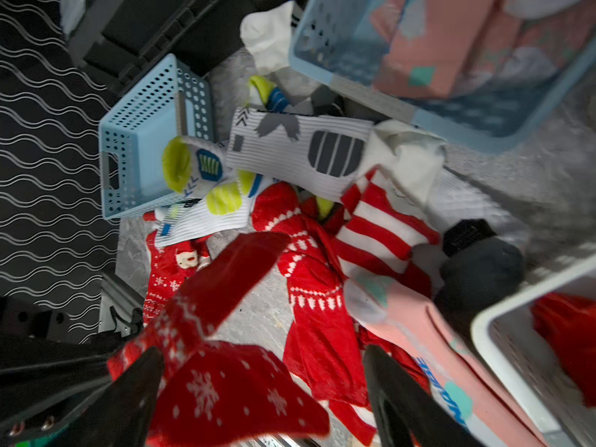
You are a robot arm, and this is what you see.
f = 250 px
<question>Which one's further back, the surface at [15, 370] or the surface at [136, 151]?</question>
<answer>The surface at [136, 151]</answer>
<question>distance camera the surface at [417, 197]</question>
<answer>26.4 centimetres</answer>
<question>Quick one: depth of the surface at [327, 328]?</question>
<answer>30.0 centimetres</answer>
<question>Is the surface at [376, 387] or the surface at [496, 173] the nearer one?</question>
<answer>The surface at [376, 387]</answer>
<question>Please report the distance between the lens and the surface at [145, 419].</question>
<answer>7.8 centimetres</answer>
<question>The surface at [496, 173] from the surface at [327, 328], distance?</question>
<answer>21.8 centimetres</answer>
